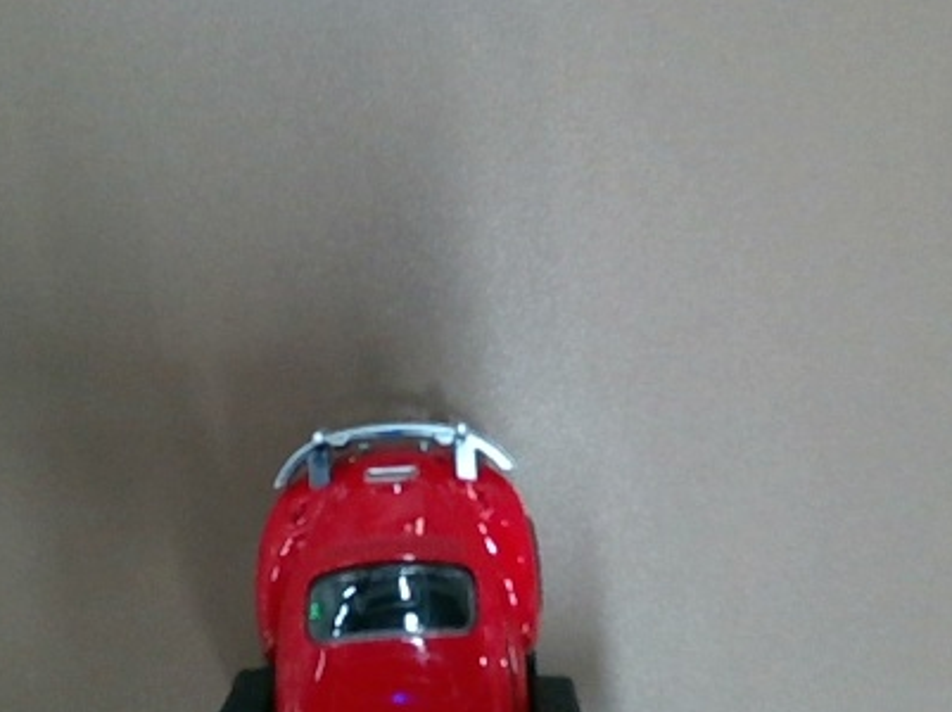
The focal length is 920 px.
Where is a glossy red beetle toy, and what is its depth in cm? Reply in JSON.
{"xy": [397, 568], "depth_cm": 13.9}
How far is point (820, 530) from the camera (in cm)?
17.8
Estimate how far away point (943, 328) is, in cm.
18.2
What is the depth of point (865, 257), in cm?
17.8
